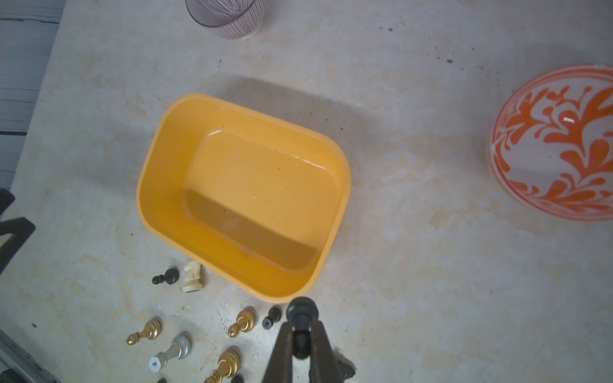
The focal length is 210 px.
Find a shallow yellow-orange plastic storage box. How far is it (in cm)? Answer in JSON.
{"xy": [243, 190], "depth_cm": 29.7}
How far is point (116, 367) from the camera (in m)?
0.33
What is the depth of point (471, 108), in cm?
23.9
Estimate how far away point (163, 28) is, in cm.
36.7
